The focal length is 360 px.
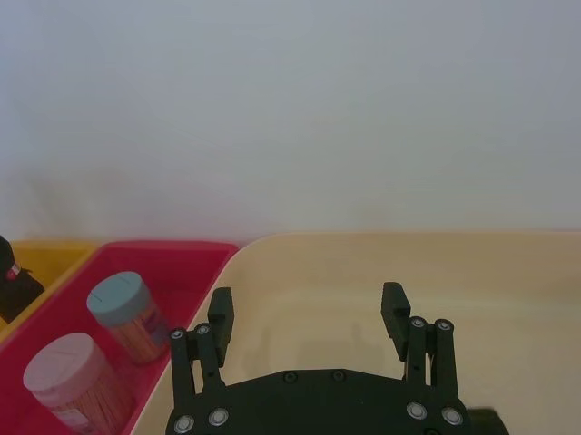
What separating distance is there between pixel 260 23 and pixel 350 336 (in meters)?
0.280

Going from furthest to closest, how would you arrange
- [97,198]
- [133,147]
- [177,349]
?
[97,198] → [133,147] → [177,349]

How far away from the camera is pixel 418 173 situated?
30.5 centimetres

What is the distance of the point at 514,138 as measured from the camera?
10.68 inches

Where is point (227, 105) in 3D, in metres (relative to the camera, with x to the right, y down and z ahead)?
(-0.055, -0.097, 0.310)

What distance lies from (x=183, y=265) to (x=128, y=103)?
0.575ft

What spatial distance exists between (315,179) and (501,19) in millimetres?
180

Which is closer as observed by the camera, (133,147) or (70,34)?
(70,34)

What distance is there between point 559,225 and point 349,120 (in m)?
0.200

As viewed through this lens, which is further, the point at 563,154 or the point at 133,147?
the point at 133,147

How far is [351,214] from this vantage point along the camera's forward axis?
34.3cm

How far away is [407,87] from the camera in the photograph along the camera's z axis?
268 mm

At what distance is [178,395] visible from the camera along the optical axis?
119 mm

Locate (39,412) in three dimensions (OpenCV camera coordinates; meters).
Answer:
(-0.230, 0.180, 0.325)

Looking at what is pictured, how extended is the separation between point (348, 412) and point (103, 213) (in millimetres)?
406

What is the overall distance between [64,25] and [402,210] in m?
0.337

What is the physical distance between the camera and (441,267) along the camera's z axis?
331 millimetres

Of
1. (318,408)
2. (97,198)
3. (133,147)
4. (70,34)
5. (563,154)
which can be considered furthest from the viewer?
(97,198)

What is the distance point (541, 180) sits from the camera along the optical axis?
28.5 centimetres

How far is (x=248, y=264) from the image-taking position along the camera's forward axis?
356 mm

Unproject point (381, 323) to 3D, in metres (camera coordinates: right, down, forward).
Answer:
(0.087, 0.103, 0.343)

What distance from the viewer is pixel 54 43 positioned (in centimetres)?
31.5

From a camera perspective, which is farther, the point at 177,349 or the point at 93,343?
the point at 93,343
